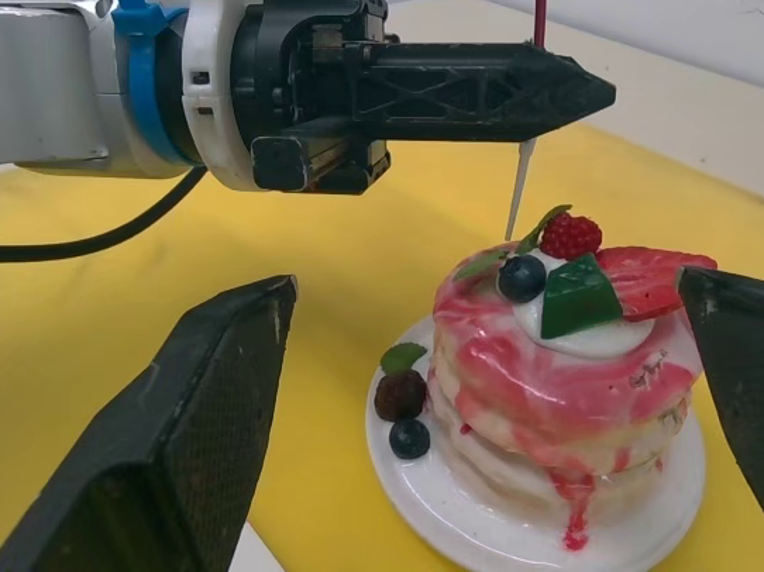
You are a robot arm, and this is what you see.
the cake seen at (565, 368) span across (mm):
80
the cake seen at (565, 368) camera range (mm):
153
